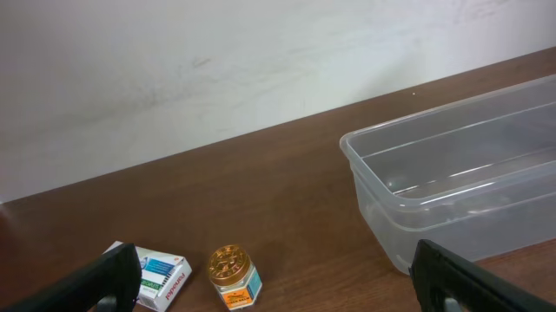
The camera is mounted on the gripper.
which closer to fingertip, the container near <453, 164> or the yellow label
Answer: yellow label
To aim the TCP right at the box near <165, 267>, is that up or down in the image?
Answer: down
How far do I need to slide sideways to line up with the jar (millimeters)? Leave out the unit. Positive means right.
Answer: -39
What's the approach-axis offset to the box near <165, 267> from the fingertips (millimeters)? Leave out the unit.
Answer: 148
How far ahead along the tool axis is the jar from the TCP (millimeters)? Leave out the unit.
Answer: 107
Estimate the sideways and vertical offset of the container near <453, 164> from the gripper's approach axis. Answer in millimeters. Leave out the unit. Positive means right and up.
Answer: 216, -89
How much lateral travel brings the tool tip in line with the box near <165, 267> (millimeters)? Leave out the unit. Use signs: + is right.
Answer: -122
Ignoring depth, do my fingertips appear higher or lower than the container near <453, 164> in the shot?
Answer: lower
